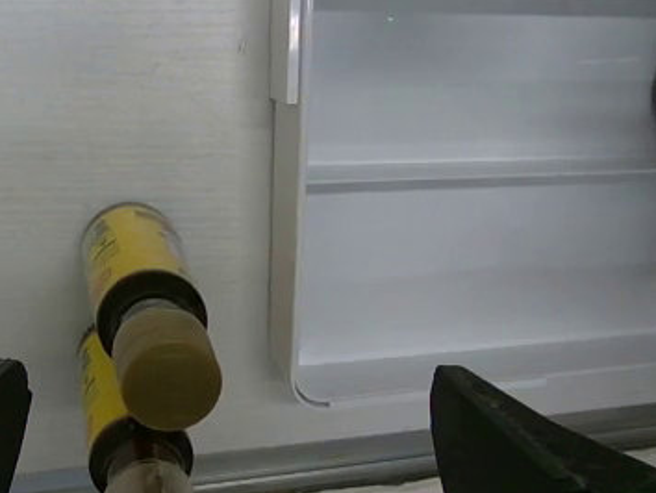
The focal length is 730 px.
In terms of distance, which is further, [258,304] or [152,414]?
[258,304]

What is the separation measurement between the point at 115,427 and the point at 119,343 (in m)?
0.056

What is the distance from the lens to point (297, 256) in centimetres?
31.4

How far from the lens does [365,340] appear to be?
378 mm

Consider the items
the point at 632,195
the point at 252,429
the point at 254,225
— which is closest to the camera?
the point at 254,225

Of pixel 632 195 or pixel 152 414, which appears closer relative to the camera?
pixel 152 414

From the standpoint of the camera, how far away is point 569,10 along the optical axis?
36.6cm

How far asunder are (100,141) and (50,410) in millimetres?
132

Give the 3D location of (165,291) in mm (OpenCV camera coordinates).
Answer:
(-52, 14, 228)

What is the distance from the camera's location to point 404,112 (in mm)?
351

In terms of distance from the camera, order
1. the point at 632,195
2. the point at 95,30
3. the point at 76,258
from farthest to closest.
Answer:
the point at 632,195, the point at 76,258, the point at 95,30

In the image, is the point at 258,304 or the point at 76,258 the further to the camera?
the point at 258,304

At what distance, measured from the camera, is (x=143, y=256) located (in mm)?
246

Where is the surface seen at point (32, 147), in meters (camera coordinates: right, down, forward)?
(-0.128, -0.043, 0.306)

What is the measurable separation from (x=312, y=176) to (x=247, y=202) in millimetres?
33

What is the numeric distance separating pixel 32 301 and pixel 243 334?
0.337 feet

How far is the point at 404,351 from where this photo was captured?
38.7 centimetres

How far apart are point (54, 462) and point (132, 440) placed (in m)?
0.134

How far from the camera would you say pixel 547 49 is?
14.46 inches

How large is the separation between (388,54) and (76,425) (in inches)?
9.07

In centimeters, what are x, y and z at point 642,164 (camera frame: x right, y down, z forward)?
(16.4, -4.3, 40.3)

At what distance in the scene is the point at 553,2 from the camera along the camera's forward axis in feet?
1.188

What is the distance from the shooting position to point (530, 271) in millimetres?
399
